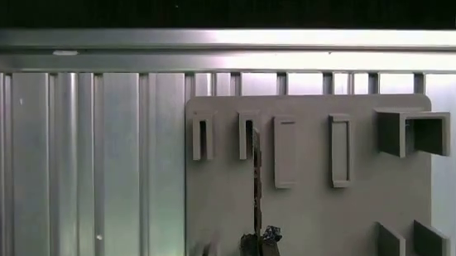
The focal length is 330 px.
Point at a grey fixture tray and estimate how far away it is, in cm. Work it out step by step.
Position in the image: (347, 157)
Opposite edges: (186, 198), (430, 198)
Size in pixels = 430 - 186 = 244 px
Physical size ≈ 20.8 cm
Depth = focal length × physical size / size in pixels = 330 × 20.8 / 244 = 28.1 cm
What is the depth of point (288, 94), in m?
0.281
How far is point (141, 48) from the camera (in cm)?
28.1
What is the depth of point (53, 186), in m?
0.283
